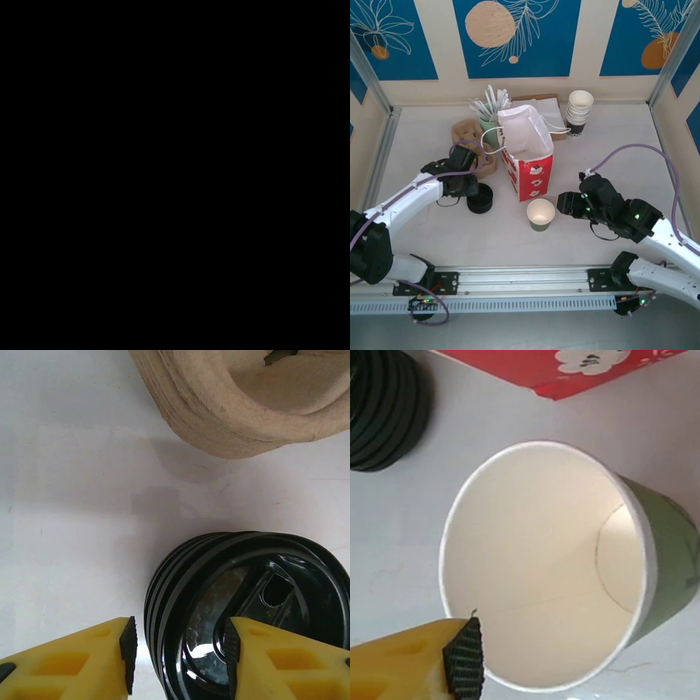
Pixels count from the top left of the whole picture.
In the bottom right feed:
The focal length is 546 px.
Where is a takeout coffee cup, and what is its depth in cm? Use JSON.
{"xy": [559, 584], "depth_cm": 26.5}
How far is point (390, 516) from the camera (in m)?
0.383
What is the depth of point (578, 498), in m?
0.268
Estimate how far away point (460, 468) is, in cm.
35.7
